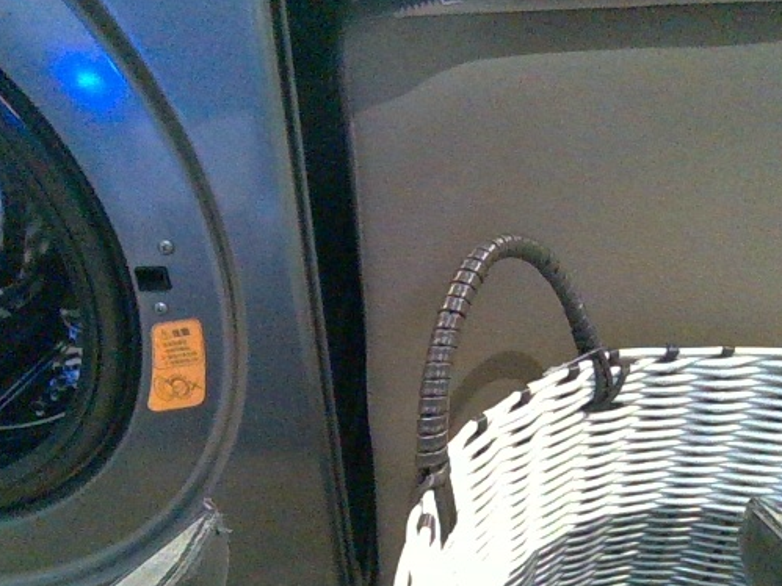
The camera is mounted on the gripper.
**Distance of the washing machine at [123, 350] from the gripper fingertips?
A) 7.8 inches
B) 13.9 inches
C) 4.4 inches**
B

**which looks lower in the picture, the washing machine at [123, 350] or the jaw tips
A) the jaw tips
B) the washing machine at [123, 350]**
A

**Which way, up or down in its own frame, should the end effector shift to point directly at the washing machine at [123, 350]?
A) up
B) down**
B

